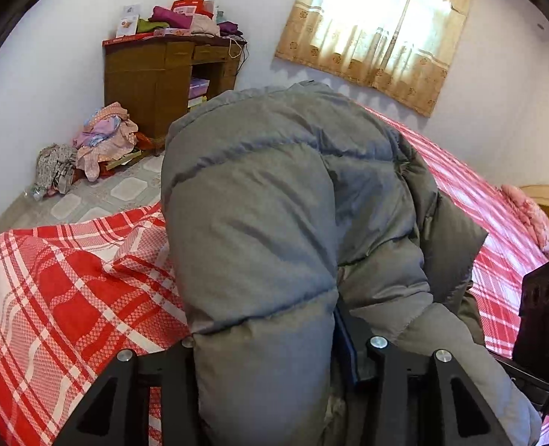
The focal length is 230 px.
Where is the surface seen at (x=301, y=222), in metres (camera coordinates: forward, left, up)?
(0.082, -0.010, 0.000)

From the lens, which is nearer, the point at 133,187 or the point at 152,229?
the point at 152,229

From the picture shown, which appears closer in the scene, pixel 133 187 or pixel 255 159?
pixel 255 159

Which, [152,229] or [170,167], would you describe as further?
[152,229]

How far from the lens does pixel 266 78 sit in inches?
70.96

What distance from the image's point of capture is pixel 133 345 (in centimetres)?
9.8

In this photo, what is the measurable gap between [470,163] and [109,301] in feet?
8.811

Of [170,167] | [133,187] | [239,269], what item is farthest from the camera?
[133,187]

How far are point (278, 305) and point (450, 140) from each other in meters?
2.448

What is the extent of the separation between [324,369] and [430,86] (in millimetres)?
2248

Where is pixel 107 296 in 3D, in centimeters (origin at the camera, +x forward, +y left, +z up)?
(11.7, 11.1, -4.6)

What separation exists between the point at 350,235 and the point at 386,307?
0.043 metres

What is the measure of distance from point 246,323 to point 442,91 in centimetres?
234.9

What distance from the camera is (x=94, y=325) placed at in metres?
0.096

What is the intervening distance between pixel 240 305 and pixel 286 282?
0.054 feet

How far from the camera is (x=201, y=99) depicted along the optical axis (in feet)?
5.027

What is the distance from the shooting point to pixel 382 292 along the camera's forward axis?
105 millimetres

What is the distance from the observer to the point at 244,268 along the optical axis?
7.1 centimetres

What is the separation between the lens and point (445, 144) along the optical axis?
1.676 metres

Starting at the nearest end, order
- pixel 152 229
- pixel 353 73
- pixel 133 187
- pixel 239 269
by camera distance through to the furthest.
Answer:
pixel 239 269
pixel 152 229
pixel 133 187
pixel 353 73

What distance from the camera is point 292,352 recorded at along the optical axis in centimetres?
6.2

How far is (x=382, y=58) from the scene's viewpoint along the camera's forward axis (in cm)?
138.3

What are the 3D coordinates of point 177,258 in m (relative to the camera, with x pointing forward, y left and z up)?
(0.080, 0.036, -0.013)
